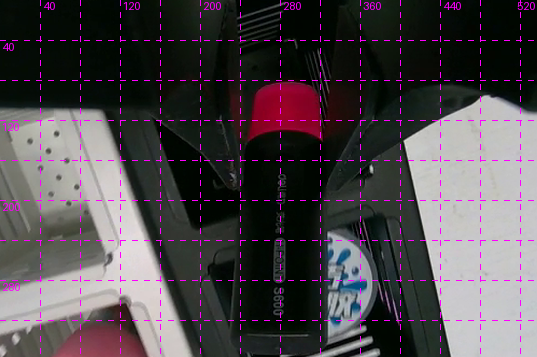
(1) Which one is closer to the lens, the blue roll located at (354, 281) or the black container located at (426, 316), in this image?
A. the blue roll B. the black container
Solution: B.
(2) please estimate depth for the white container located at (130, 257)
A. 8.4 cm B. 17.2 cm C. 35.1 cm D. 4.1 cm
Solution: B.
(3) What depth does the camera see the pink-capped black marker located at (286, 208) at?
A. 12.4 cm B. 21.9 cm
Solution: A.
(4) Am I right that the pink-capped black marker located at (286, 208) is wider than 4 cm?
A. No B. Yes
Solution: A.
